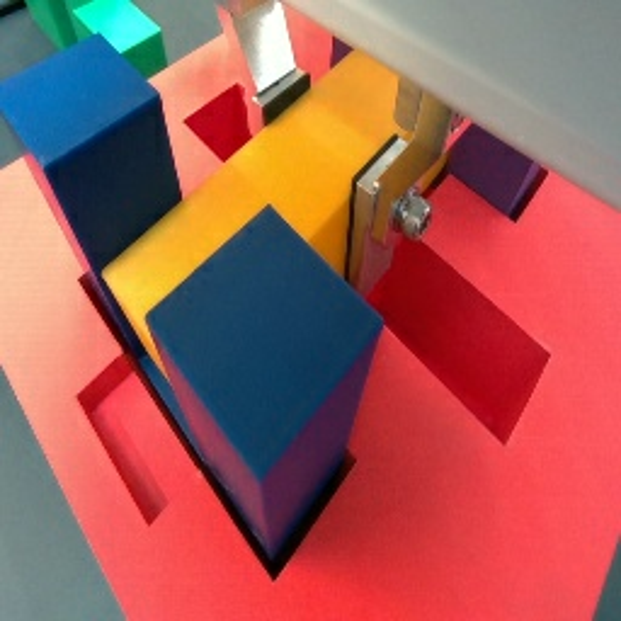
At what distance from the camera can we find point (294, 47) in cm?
20.3

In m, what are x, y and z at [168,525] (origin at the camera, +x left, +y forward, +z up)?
(0.036, 0.101, -0.044)

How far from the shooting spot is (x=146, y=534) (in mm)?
100

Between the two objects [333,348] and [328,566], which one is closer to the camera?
[333,348]

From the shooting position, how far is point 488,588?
0.320 feet

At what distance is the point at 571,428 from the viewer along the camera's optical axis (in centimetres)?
11.7

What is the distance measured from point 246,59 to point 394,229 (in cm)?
6.9

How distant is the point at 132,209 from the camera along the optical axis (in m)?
0.102

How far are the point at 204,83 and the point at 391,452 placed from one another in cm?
15.8

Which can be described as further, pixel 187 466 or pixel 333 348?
pixel 187 466

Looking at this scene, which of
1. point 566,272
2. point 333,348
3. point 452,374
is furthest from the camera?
point 452,374

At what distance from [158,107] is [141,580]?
3.53 inches

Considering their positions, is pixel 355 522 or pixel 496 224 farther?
pixel 496 224

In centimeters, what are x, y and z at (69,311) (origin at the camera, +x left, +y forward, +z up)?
(8.1, 12.9, 0.0)

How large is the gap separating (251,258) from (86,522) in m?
0.076

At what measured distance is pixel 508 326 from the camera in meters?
0.136

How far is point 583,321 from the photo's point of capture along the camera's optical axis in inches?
5.28

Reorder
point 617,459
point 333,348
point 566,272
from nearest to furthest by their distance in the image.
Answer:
point 333,348, point 617,459, point 566,272

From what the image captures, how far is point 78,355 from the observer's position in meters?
0.123

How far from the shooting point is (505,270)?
0.469 ft

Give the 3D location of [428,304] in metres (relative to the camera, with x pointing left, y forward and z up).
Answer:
(-0.053, 0.161, 0.002)

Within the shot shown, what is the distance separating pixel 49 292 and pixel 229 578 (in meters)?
0.097

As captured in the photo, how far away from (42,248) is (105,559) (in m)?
0.091
